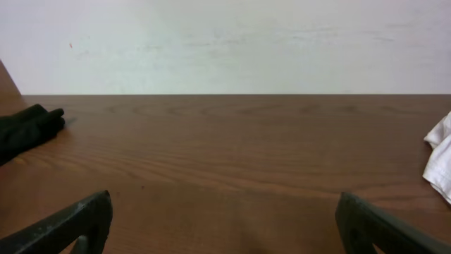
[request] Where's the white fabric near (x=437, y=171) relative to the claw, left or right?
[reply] right
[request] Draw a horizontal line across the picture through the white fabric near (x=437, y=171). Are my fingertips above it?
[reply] no
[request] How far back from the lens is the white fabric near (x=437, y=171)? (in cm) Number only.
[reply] 29.1
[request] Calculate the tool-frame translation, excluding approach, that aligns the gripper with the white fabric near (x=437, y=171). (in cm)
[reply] right by 27.4, down by 10.3
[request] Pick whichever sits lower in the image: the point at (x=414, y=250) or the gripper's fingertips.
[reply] the point at (x=414, y=250)
